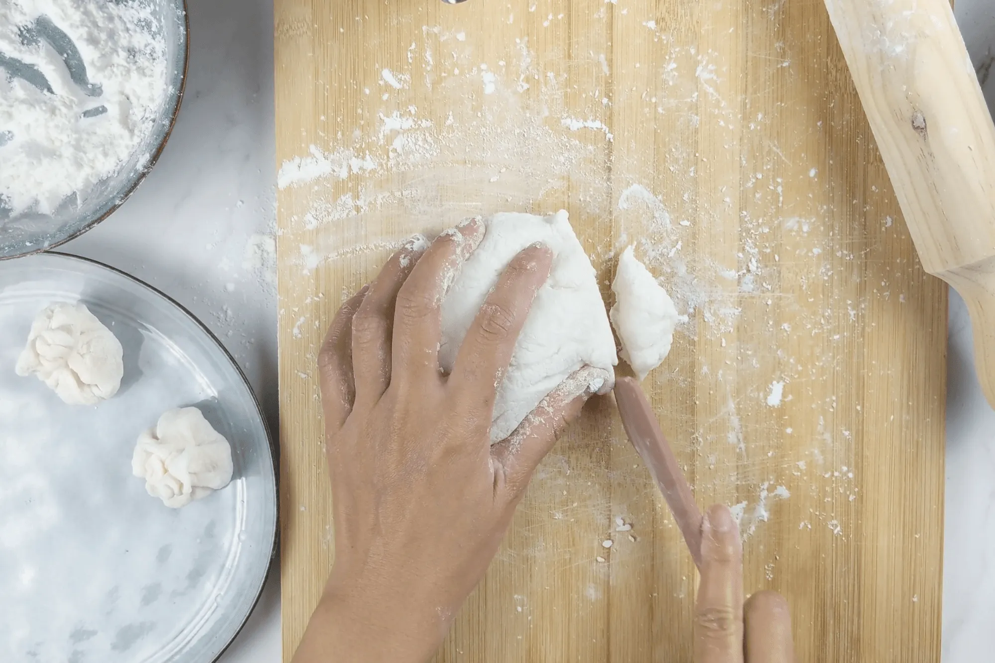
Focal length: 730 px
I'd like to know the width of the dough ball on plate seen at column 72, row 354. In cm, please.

4.6

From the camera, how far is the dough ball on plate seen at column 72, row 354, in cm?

30.8

